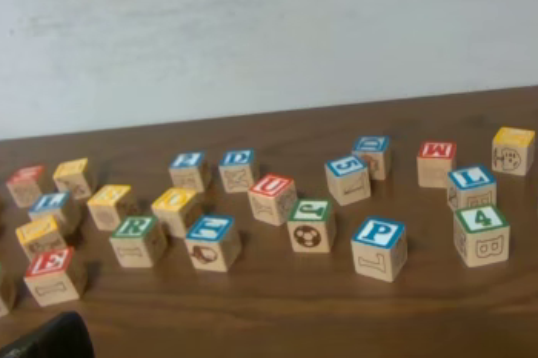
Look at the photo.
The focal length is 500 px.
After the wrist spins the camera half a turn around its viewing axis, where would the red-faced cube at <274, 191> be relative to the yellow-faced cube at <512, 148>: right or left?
right
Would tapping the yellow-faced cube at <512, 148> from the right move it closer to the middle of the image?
yes
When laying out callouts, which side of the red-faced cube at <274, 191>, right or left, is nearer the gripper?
right
